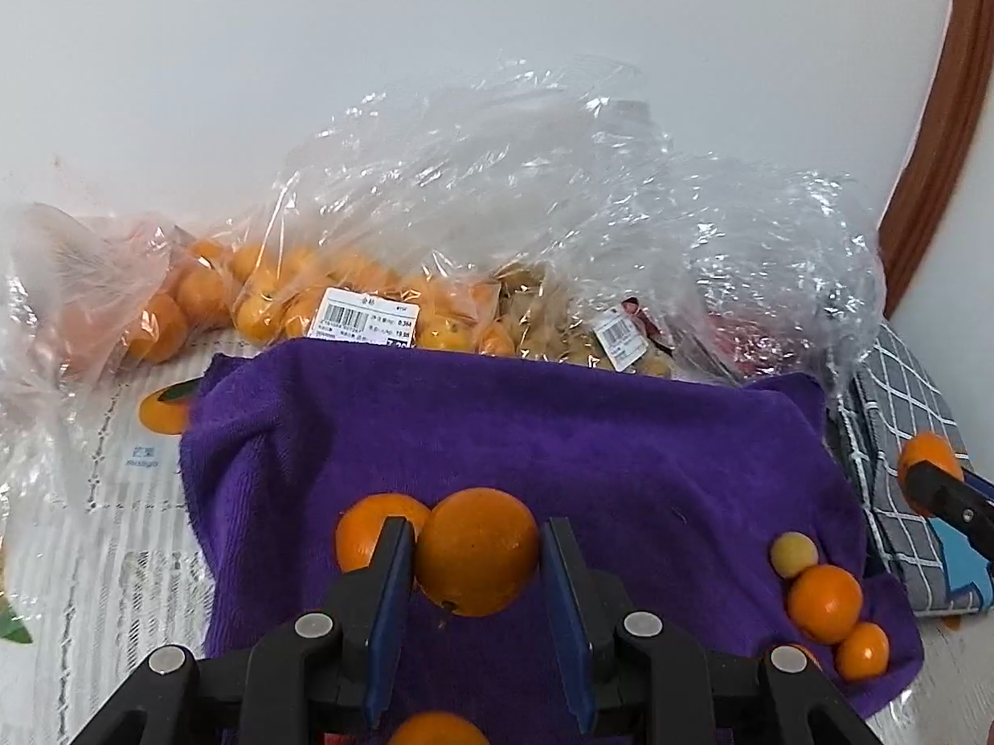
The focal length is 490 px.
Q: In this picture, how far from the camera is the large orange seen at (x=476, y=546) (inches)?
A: 4.4 in
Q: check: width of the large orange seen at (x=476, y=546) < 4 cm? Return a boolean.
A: True
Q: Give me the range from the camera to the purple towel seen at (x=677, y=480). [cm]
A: 26.0 cm
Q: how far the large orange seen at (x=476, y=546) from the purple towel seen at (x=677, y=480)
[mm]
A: 188 mm
